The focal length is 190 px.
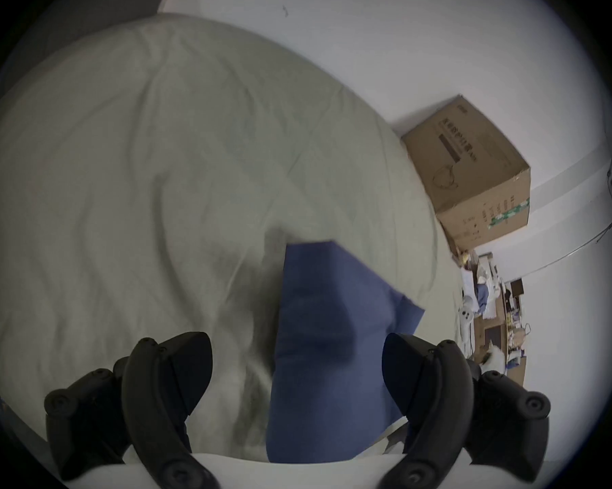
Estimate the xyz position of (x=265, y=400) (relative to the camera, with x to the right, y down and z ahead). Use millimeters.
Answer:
(-30, 120, 114)

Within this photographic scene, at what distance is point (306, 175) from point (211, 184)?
123mm

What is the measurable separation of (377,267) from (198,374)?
0.803 feet

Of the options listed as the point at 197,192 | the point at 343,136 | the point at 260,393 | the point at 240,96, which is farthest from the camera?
the point at 343,136

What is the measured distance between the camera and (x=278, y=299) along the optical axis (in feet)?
0.505

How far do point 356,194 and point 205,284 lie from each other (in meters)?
0.255

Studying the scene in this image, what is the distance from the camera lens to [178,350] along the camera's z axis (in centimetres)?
6.0

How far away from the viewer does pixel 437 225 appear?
0.642 metres

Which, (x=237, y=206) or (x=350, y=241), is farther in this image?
(x=350, y=241)

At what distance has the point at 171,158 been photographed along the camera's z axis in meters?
0.135

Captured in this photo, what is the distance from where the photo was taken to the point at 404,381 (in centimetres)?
6.9

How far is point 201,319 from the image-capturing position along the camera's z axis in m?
0.112

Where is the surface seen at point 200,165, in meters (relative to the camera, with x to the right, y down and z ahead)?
(-0.097, -0.073, 0.151)

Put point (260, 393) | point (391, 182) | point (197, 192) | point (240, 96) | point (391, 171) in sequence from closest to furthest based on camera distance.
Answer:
point (260, 393) < point (197, 192) < point (240, 96) < point (391, 182) < point (391, 171)

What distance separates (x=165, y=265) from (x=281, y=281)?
0.305 ft

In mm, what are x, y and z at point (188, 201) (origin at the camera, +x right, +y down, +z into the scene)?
(-94, -35, 135)

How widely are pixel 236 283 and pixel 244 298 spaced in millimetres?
13

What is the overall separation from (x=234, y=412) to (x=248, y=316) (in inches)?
3.02

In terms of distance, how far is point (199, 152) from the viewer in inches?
6.11

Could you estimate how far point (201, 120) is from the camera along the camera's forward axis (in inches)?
6.62

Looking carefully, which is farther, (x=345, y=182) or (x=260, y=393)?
(x=345, y=182)

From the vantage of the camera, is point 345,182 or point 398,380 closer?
point 398,380

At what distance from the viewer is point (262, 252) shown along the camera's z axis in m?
0.161
